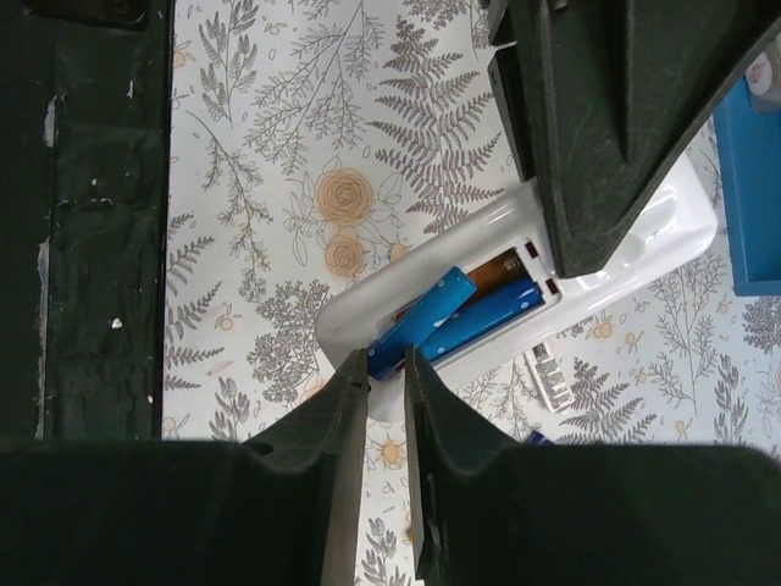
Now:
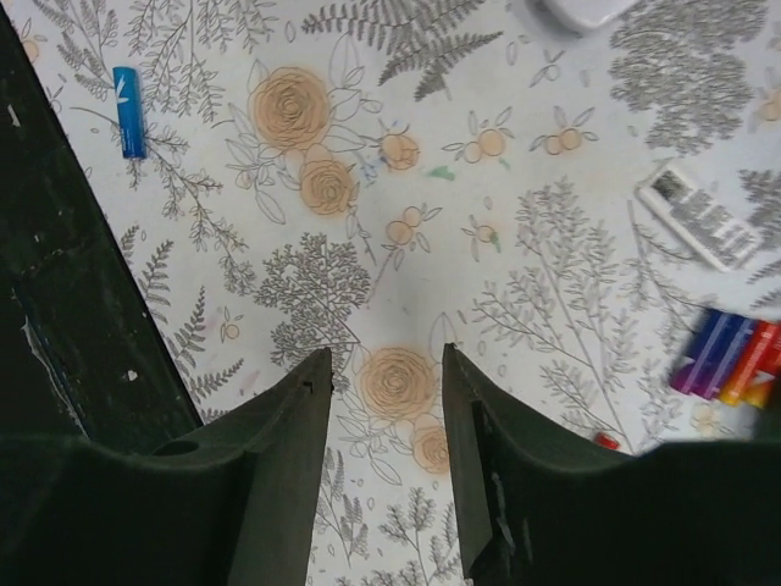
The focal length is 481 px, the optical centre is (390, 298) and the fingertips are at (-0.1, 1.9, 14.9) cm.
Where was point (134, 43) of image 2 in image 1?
[259, 99]
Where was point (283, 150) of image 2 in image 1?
[327, 219]
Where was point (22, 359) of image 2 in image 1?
[23, 269]
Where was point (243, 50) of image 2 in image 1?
[331, 145]
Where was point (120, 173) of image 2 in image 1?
[199, 173]
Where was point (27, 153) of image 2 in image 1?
[127, 120]
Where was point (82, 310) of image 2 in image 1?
[102, 254]
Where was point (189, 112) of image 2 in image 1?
[274, 162]
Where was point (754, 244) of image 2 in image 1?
[570, 402]
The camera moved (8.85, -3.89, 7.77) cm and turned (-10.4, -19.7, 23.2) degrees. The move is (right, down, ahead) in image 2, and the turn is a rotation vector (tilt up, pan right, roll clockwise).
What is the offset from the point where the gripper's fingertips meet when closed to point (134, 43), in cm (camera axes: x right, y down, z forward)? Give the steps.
In image 1: (259, 99)
Lens distortion: small
Corrected for the turn = (259, 99) rotated by (10.4, 19.7, -23.2) degrees = (333, 44)
Shift in x = 333 - 134 = 199 px
Pixels from centre = 333 - 390 = -57 px
Depth = (focal length · move right - pixels from centre · move ahead) / shift = (481 · 8.85 - (-57) · 7.77) / 199 = (4256.85 - (-442.89)) / 199 = 4699.74 / 199 = 23.6 cm
Right of the camera ≈ -12.8 cm
Down from the camera ≈ -12.7 cm
From the fingertips = (right, down, depth) - fingertips = (-12.8, -12.7, 23.6) - (-0.1, 1.9, 14.9) = (-12.7, -14.6, 8.7) cm
Between the fingers? no
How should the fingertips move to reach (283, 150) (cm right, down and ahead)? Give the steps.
In image 1: (327, 219)
Lens distortion: small
Corrected for the turn = (327, 219) rotated by (10.4, 19.7, -23.2) degrees = (445, 126)
Shift in x = 445 - 283 = 162 px
Pixels from centre = 445 - 390 = 55 px
Depth = (focal length · move right - pixels from centre · move ahead) / shift = (481 · 8.85 - 55 · 7.77) / 162 = (4256.85 - 427.35) / 162 = 3829.5 / 162 = 23.6 cm
Right of the camera = (x - centre x) · depth / focal length = (283 - 390) · 23.6 / 481 = -5.2 cm
Down from the camera = (y - centre y) · depth / focal length = (150 - 298) · 23.6 / 481 = -7.3 cm
From the fingertips = (right, down, depth) - fingertips = (-5.2, -7.3, 23.6) - (-0.1, 1.9, 14.9) = (-5.1, -9.2, 8.7) cm
Between the fingers? no
